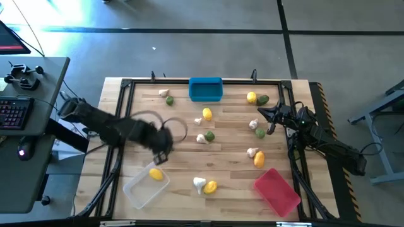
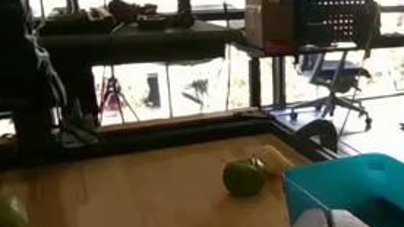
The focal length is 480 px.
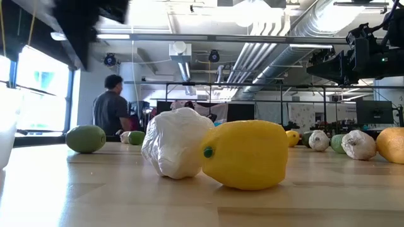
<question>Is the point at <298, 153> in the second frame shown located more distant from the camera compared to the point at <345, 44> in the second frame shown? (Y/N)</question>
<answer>N.</answer>
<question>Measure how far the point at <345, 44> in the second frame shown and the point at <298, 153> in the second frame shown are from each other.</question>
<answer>1.98 m.</answer>
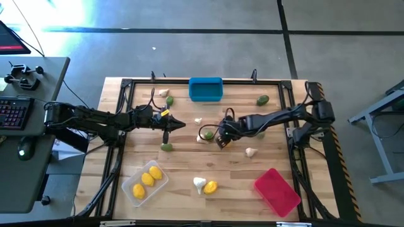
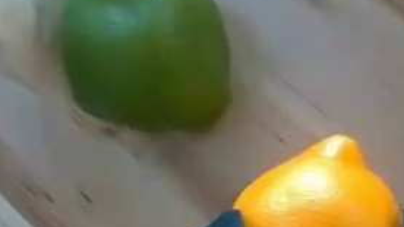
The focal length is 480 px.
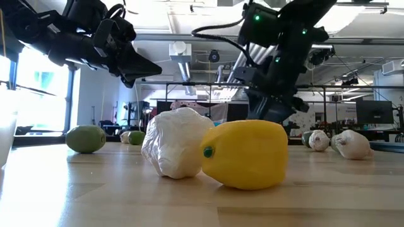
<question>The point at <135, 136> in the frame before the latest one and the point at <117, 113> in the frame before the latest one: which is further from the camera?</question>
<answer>The point at <135, 136> in the frame before the latest one.</answer>
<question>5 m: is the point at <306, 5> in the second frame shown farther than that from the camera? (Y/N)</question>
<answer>N.</answer>
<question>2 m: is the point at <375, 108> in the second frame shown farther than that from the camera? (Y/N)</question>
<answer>Y.</answer>
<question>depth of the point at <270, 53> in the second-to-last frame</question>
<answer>0.15 m.</answer>
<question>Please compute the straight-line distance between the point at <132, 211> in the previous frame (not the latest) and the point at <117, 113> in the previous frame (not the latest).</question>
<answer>0.04 m.</answer>
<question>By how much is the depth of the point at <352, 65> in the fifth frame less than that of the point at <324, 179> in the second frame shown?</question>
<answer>0.34 m.</answer>
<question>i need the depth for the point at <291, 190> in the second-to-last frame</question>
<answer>0.10 m.</answer>
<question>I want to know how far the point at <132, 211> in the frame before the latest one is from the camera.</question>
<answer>0.16 m.</answer>
